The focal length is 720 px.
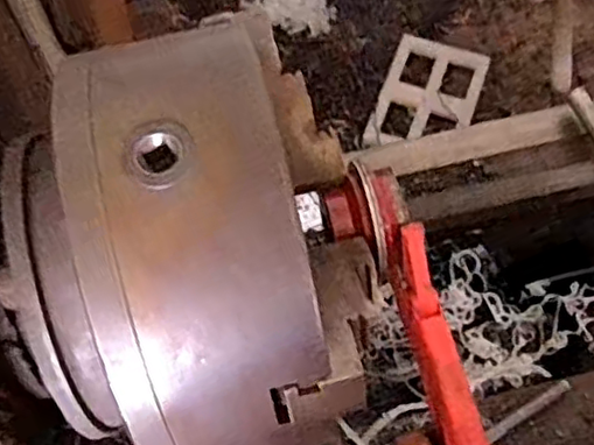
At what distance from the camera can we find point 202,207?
1.004 ft

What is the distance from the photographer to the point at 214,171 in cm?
31.2

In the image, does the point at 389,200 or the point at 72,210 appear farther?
the point at 389,200

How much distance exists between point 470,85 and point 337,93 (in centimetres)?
32.6

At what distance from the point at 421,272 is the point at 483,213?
0.318 metres

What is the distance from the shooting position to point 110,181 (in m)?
0.313

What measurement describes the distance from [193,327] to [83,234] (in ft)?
0.199

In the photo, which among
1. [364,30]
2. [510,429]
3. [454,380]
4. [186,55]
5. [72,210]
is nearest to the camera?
[72,210]

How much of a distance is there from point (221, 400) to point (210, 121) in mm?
125

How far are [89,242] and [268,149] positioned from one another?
0.086 m

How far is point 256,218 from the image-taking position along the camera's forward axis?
12.10 inches

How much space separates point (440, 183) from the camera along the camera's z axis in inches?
27.61

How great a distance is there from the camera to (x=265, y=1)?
1982mm

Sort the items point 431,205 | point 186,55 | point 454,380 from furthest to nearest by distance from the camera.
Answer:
point 431,205
point 454,380
point 186,55

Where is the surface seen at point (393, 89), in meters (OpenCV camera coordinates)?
(0.244, -0.328, 1.843)

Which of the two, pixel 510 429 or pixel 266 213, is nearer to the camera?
pixel 266 213

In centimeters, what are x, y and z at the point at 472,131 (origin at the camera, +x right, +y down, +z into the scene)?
(18.1, -9.2, 75.3)

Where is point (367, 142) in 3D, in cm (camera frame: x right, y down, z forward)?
(16.9, -18.6, 175.5)

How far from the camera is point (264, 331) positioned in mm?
315

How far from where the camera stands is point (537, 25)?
195.4cm

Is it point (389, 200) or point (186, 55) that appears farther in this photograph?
point (389, 200)

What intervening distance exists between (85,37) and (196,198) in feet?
5.398

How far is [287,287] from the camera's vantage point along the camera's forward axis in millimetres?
311
